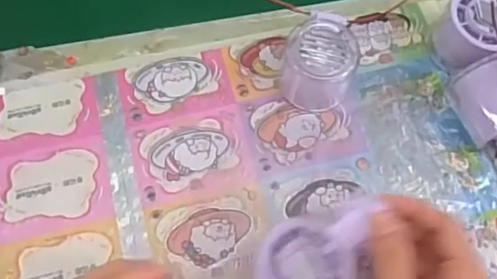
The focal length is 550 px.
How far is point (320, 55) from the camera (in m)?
0.422
